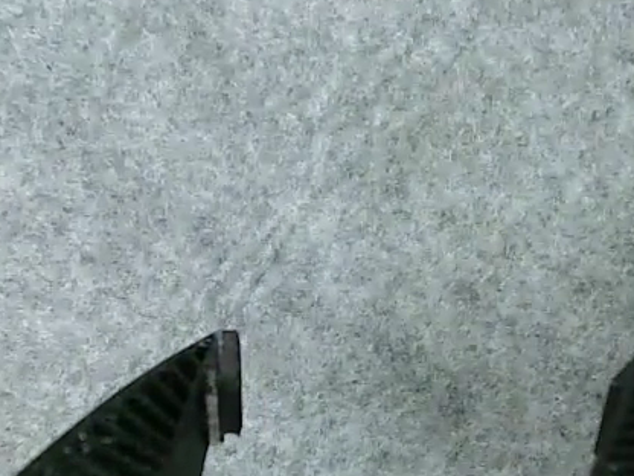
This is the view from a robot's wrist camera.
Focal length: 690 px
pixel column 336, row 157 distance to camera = 19.9 cm
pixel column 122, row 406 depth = 10.7 cm
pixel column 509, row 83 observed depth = 20.4 cm
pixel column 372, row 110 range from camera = 20.0 cm
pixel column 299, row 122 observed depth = 19.8 cm
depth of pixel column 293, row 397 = 20.0 cm
